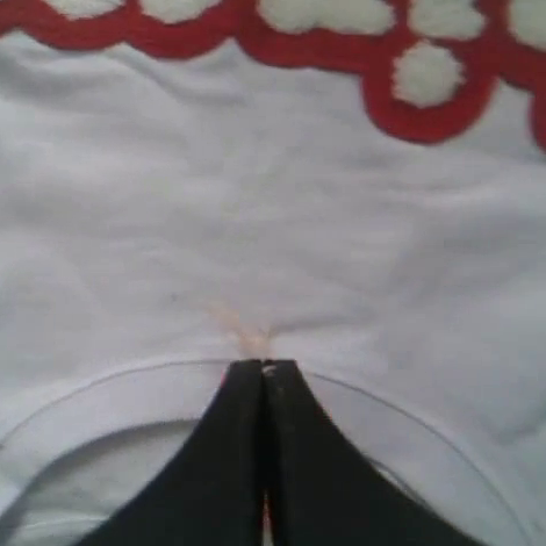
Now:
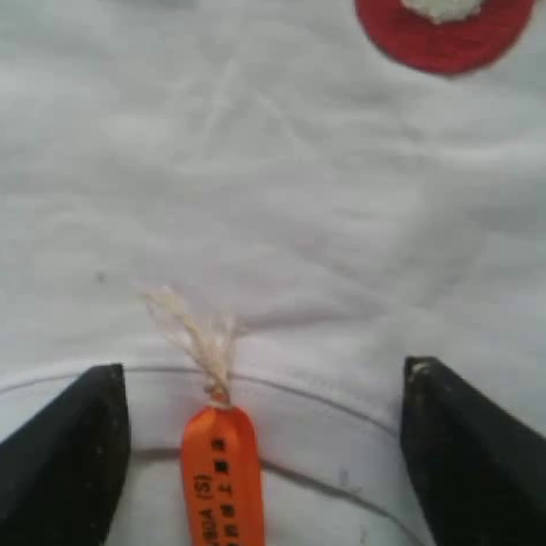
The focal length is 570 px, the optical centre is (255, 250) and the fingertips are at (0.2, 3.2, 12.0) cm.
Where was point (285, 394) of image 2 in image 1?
[309, 378]
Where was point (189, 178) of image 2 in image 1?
[239, 223]
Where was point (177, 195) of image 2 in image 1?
[229, 235]
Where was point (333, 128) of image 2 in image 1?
[345, 184]
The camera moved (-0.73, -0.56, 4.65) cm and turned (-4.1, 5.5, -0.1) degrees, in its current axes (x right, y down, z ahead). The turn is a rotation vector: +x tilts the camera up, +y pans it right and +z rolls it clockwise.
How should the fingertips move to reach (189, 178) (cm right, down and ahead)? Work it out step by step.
In image 1: (239, 223)
Lens distortion: small
Without the rotation = (239, 223) rotated by (4.1, -5.5, 0.1) degrees = (184, 181)
Parallax in x = 184 - 189 = -5 px, too small to triangulate
Depth: about 13.6 cm
Right of the camera = (x - centre x) * depth / focal length = (189 - 255) * 13.6 / 570 = -1.6 cm
Down from the camera = (y - centre y) * depth / focal length = (178 - 250) * 13.6 / 570 = -1.7 cm
Offset = (right, down, depth) - fingertips = (-1.6, -1.7, 13.6) - (0.2, 3.2, 12.0) = (-1.8, -4.9, 1.6) cm
Between the fingers? no
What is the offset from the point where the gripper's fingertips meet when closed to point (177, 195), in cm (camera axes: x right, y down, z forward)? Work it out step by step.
In image 1: (229, 235)
Lens distortion: small
Without the rotation = (229, 235) rotated by (4.1, -5.5, 0.1) degrees = (174, 194)
Parallax in x = 174 - 177 = -3 px, too small to triangulate
Depth: about 13.7 cm
Right of the camera = (x - centre x) * depth / focal length = (177 - 255) * 13.7 / 570 = -1.9 cm
Down from the camera = (y - centre y) * depth / focal length = (195 - 250) * 13.7 / 570 = -1.3 cm
Offset = (right, down, depth) - fingertips = (-1.9, -1.3, 13.7) - (0.2, 3.2, 12.0) = (-2.1, -4.5, 1.7) cm
Between the fingers? no
